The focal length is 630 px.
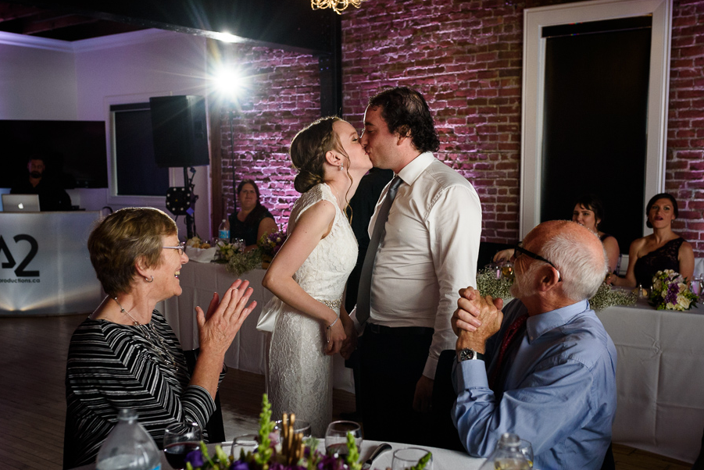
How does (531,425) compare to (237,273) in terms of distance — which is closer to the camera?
(531,425)

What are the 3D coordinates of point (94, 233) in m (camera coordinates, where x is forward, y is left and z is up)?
(1.83, 0.75, 0.01)

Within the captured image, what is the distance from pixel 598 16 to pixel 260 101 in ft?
12.9

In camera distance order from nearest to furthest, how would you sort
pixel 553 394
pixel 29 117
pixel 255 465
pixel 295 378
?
pixel 255 465
pixel 553 394
pixel 295 378
pixel 29 117

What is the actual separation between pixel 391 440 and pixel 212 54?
6.87 m

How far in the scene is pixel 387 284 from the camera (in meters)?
2.17

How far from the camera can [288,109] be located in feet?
24.3

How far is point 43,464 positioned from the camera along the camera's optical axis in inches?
132

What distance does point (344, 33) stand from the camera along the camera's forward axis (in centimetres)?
694

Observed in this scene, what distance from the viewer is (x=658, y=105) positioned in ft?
17.1

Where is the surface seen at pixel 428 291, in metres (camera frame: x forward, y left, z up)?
(2.15, -0.26, -0.19)

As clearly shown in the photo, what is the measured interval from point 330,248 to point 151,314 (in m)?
0.65

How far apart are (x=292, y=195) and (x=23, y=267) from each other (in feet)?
10.0

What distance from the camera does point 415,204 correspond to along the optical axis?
2105mm

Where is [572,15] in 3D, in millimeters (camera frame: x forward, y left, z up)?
(5511, -1914, 1910)

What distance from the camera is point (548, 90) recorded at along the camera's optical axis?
5.71m

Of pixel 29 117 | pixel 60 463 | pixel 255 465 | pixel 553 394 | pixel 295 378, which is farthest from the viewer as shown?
pixel 29 117

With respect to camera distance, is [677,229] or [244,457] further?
[677,229]

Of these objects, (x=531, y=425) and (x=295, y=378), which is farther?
(x=295, y=378)

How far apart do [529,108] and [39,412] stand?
4627 millimetres

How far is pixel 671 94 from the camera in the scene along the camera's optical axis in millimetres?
5181

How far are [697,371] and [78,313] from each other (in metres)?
6.24

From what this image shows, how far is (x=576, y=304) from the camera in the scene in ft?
5.57
